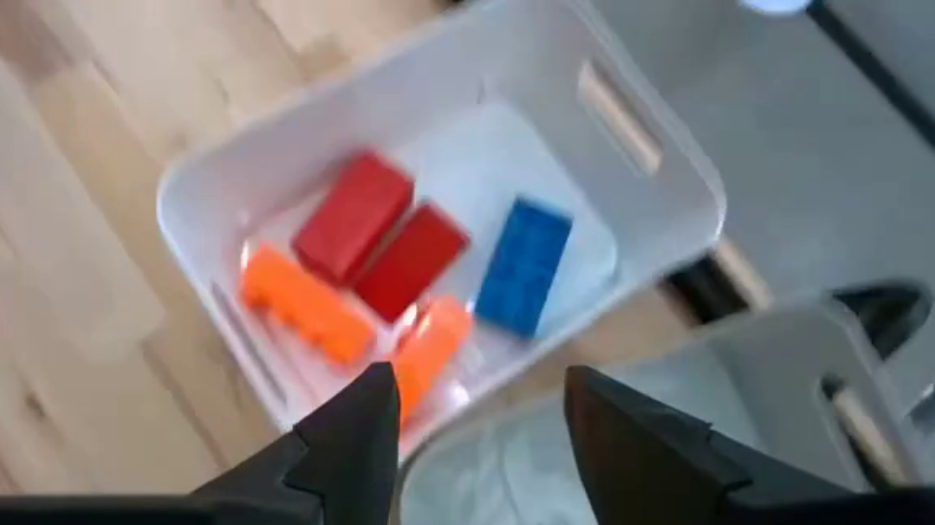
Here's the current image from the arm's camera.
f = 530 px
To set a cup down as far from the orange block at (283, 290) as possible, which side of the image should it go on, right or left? right
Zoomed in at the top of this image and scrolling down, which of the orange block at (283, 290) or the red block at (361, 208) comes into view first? the red block
